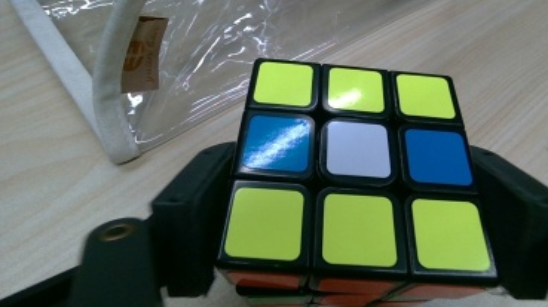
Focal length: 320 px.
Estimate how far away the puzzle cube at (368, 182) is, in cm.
6.6
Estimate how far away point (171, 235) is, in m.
0.062
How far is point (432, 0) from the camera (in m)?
0.209
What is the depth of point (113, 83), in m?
0.120
